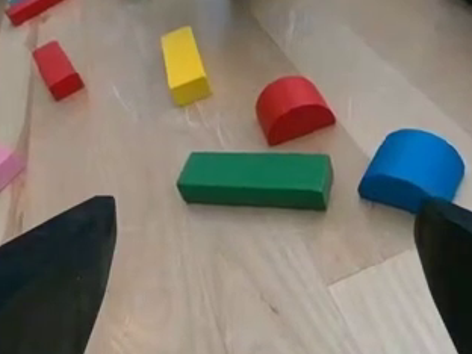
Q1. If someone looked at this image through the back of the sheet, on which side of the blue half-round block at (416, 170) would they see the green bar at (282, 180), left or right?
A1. right

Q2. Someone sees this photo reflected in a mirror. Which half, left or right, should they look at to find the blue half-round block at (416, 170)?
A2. left

